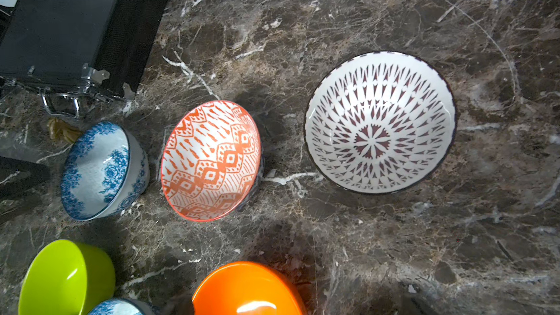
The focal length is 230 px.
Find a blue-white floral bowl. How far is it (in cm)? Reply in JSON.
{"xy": [104, 180], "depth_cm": 30.9}
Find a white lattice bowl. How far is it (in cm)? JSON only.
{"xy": [379, 127], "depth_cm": 22.5}
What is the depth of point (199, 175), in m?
0.269
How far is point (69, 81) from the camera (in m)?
0.332
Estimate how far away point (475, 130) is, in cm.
21.2
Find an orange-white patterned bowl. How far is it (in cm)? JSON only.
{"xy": [210, 170], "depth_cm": 27.4}
